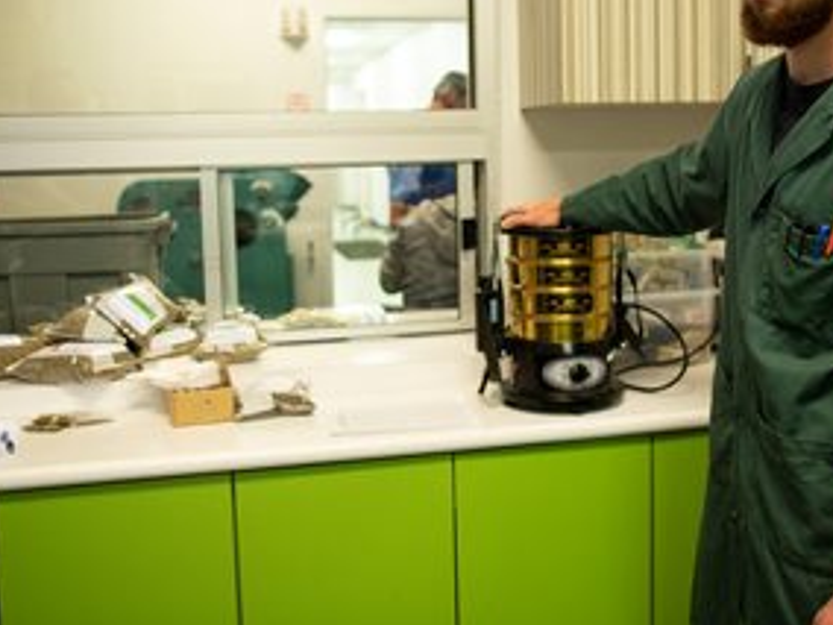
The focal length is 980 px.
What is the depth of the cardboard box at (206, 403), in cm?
192.9
